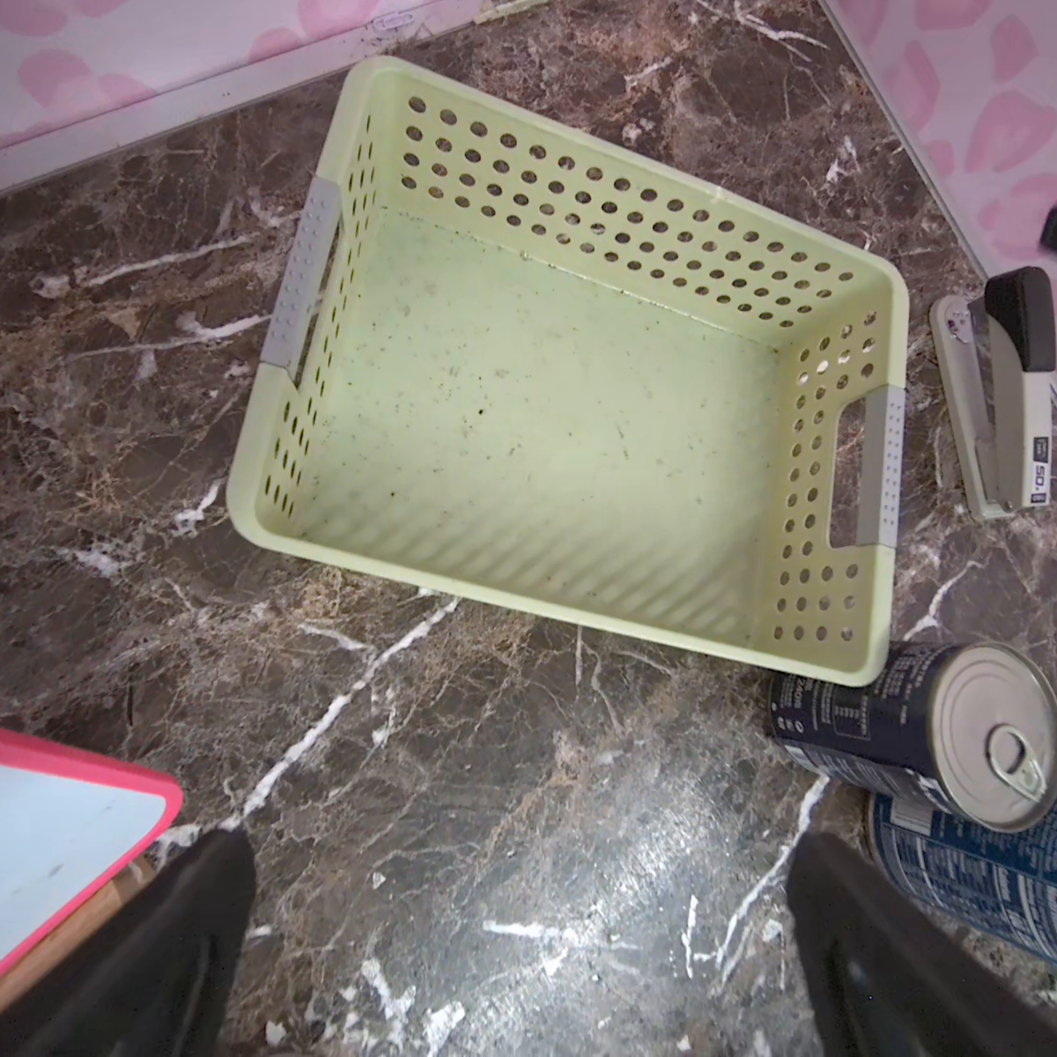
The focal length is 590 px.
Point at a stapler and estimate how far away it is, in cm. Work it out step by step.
Pixel: (999, 328)
Edge pixels: (986, 283), (1031, 507)
Span in the image = √((1031 − 986)² + (507 − 283)²) = 228 px
True span ≈ 14.2 cm
Depth = focal length × true span / span in the image = 590 × 14.2 / 228 = 36.7 cm
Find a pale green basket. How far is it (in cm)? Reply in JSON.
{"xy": [565, 372], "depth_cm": 35.0}
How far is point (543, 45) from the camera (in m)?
0.385
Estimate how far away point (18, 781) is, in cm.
15.5
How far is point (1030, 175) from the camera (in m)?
0.476
